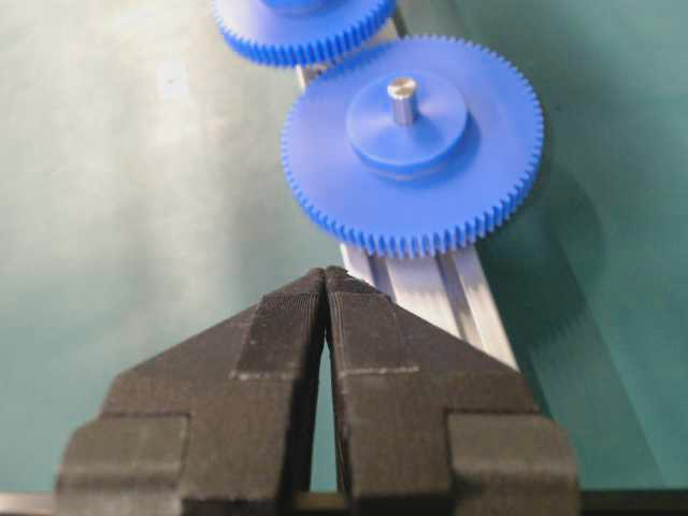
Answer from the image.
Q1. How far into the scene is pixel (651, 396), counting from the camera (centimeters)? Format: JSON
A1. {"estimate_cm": 29.3}

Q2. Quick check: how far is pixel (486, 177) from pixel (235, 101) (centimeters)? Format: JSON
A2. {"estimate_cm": 18.2}

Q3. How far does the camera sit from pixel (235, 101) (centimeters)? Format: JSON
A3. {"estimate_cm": 41.7}

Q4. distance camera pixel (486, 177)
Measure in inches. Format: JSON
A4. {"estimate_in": 11.8}

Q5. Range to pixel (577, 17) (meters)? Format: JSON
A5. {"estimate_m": 0.398}

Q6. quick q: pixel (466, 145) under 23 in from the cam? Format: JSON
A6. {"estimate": true}

